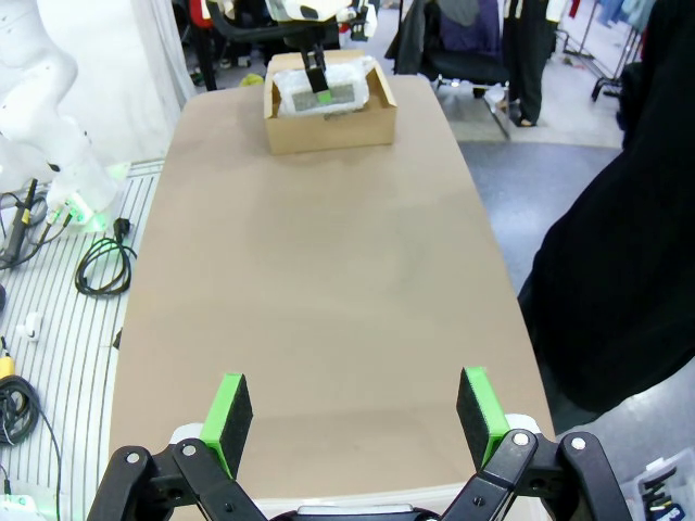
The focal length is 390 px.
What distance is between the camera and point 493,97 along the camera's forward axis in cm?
245.5

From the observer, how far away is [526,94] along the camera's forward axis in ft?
7.01

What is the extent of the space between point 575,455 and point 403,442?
392 millimetres

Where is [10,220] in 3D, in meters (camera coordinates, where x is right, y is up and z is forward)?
(-0.966, 0.136, 0.831)

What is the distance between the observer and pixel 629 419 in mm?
1257

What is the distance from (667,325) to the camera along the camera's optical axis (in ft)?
1.29

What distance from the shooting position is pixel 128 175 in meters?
0.93

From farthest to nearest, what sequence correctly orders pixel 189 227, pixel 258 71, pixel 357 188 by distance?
pixel 258 71, pixel 357 188, pixel 189 227

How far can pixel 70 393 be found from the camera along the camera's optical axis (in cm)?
60.3

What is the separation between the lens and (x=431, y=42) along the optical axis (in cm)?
207.6

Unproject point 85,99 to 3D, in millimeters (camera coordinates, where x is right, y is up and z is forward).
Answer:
(-1307, 843, 1539)

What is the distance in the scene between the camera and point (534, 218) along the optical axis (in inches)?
72.86

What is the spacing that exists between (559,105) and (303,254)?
9.016ft

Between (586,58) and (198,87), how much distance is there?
3.50 meters

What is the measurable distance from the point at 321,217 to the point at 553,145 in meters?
2.15

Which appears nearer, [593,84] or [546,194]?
[546,194]

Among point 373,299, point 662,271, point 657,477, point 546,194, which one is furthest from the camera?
point 546,194

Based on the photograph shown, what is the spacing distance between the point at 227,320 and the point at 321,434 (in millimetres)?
209

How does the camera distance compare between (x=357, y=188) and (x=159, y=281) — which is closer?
(x=159, y=281)

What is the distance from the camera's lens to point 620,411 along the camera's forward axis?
1282 millimetres

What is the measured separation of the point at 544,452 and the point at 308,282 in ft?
1.62

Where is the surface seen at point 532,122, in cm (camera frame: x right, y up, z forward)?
(119.7, 94.5, 224.9)
